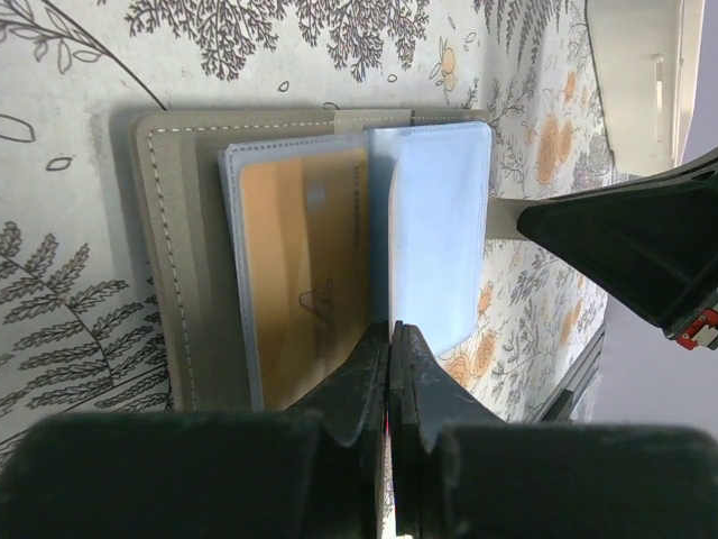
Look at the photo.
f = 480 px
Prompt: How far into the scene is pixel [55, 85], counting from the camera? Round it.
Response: 3 inches

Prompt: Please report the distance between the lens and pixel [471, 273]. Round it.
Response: 8 inches

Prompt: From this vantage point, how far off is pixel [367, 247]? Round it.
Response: 6 inches

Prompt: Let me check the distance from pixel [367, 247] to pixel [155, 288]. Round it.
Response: 3 inches

